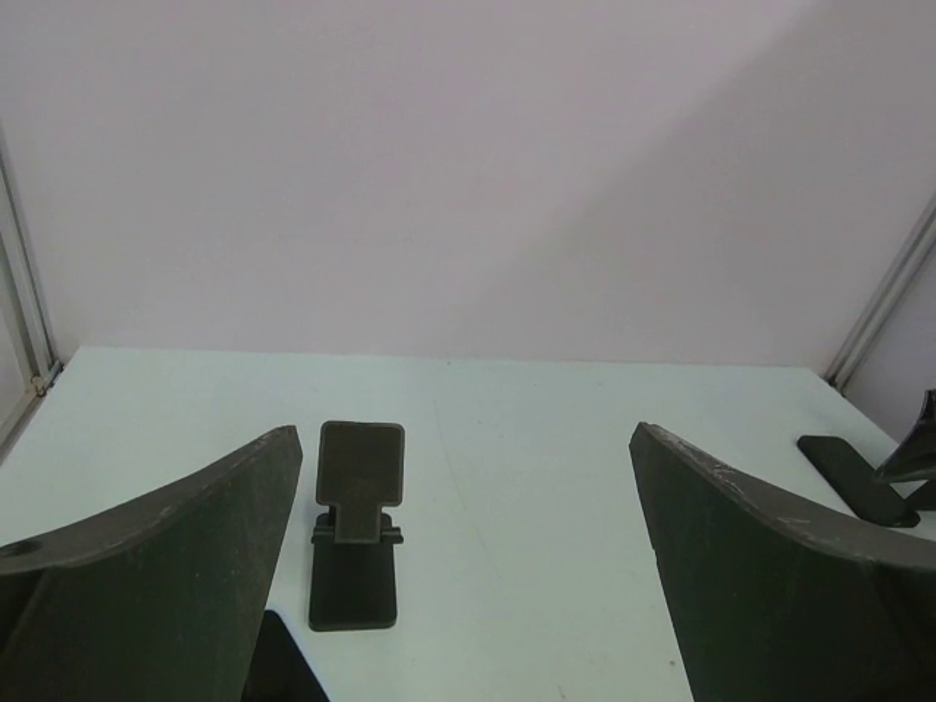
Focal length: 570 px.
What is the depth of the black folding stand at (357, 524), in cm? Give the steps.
Real size ≈ 16.1 cm
Edge pixels: (353, 629), (361, 424)
Apparent size = √((361 - 353)² + (629 - 424)²) = 205 px
Distance from the camera = focal length × real size / apparent size = 570 × 16.1 / 205 = 44.8 cm
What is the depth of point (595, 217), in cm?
72.3
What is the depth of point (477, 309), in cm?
76.5
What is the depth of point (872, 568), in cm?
6.0
